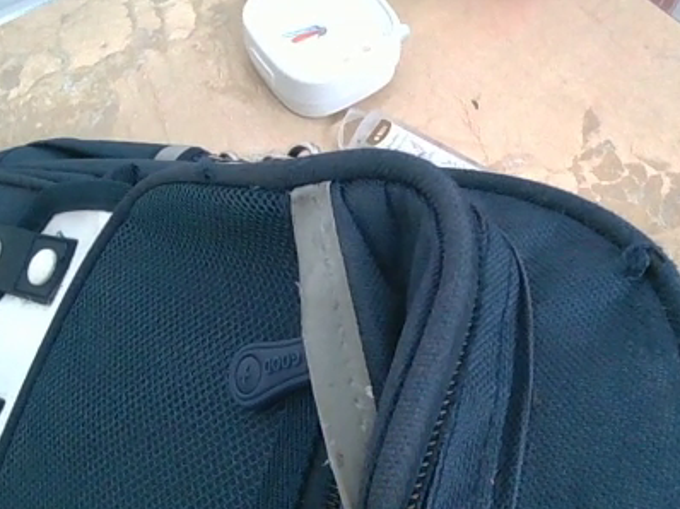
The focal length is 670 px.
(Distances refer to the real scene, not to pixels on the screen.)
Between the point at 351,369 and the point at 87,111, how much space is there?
37.9cm

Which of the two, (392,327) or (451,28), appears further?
(451,28)

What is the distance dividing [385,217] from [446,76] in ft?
1.297

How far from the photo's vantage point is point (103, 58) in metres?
0.462

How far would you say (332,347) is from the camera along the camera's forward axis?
0.116m

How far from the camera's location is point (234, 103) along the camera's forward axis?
45.8 centimetres

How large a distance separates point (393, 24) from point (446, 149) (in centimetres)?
8.8

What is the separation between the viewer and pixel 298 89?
17.23 inches

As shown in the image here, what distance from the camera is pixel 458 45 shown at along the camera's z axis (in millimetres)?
517

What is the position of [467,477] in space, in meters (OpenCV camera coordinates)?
(0.022, 0.038, 0.110)

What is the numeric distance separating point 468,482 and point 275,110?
38.0cm

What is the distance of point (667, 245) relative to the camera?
44.7cm

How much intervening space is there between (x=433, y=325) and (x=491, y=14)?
49.1cm

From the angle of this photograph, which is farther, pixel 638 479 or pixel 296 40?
pixel 296 40

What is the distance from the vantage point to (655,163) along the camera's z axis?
1.586 ft

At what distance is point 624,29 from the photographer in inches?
21.80

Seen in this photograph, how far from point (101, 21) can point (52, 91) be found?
70mm

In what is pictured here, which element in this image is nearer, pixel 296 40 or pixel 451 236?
pixel 451 236

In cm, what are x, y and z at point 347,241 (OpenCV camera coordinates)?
(0.2, -0.2, 12.8)

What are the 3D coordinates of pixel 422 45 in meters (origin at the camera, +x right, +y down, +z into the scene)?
(0.062, -0.155, 0.512)

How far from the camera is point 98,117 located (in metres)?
0.437
